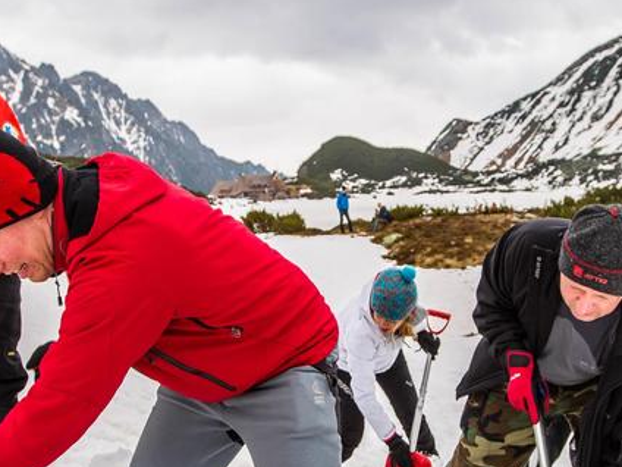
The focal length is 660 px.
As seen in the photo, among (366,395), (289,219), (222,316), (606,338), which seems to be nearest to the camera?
(222,316)

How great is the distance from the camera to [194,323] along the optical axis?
6.55ft

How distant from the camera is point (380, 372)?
15.6 feet

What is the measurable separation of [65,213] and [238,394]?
76 centimetres

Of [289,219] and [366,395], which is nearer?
[366,395]

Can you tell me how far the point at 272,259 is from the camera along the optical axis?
7.31ft

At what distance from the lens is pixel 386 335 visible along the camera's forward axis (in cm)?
455

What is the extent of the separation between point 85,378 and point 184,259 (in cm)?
42

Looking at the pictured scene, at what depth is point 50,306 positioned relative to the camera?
7083 millimetres

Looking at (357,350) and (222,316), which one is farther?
(357,350)

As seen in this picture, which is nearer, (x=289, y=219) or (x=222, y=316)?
(x=222, y=316)

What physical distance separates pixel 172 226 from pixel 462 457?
1.88m

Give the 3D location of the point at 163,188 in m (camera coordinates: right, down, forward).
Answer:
(-0.44, -0.13, 2.08)

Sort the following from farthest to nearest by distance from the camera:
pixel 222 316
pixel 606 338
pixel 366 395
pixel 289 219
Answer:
pixel 289 219 → pixel 366 395 → pixel 606 338 → pixel 222 316

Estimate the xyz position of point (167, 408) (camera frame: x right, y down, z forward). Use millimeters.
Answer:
(-504, 630, 2319)

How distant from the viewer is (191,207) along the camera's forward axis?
2.05 meters

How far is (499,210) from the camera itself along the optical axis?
18.3 m

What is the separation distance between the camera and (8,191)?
183 centimetres

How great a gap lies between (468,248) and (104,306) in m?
11.5

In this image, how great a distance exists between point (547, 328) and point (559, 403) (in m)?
0.39

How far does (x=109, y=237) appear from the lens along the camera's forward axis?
185 centimetres

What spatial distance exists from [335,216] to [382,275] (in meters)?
19.0

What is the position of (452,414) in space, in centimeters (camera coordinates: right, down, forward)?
(139, 177, 618)
